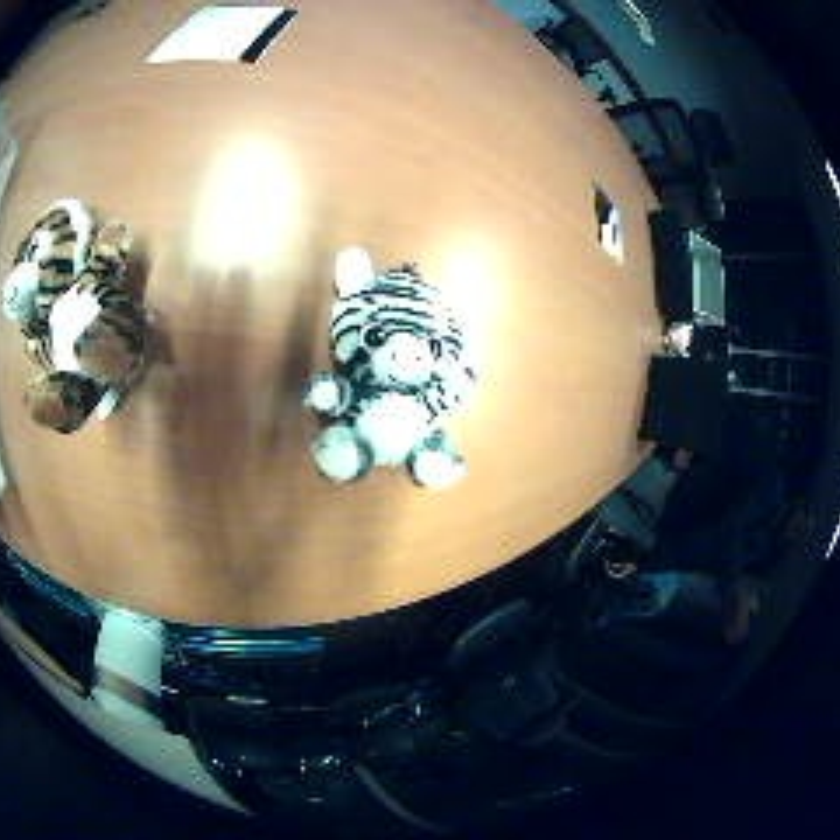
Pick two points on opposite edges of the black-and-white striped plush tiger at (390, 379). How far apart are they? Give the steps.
True span: about 14.5 cm
Edge pixels: (381, 465), (404, 266)
Span in pixels = sqrt((404 - 381)^2 + (465 - 266)^2) = 200 px
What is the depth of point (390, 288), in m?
0.173
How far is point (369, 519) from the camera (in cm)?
23.7
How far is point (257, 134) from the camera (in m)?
0.168
